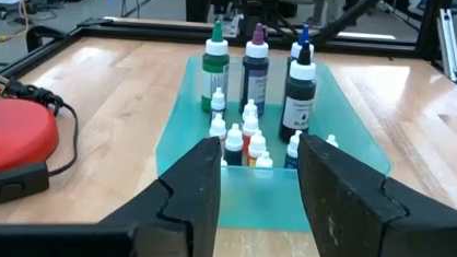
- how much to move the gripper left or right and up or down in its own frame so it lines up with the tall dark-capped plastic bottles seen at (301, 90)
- 7.0 centimetres right / 7.9 centimetres down
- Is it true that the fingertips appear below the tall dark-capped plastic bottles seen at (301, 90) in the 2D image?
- yes
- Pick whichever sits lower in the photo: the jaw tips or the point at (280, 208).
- the point at (280, 208)
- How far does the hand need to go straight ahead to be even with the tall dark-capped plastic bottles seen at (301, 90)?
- about 24.9 centimetres
